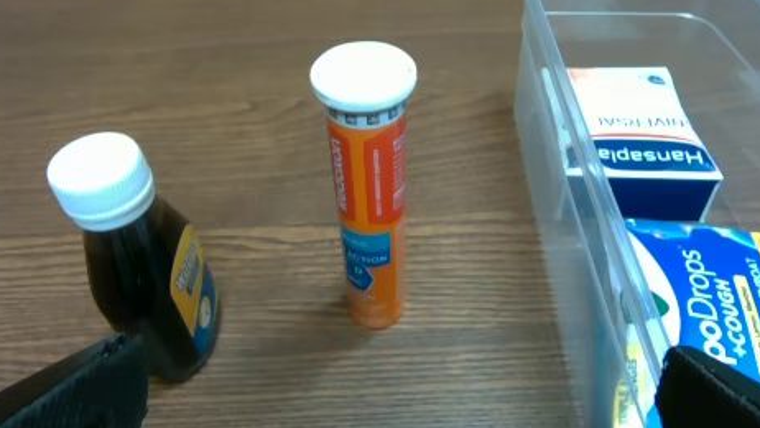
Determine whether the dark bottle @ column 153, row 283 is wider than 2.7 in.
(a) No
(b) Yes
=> a
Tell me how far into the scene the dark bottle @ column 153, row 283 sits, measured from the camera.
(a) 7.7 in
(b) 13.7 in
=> a
